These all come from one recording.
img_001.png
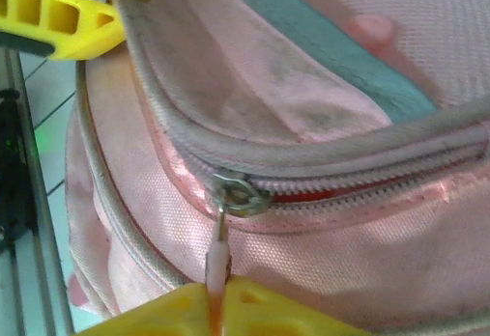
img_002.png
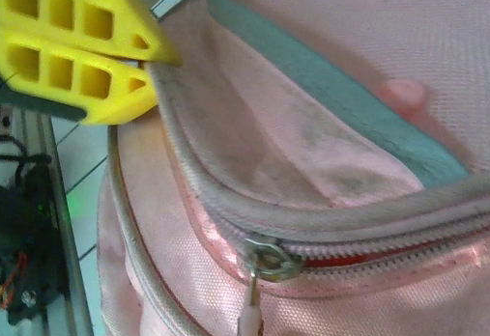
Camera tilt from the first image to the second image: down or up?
up
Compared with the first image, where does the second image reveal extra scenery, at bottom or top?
top
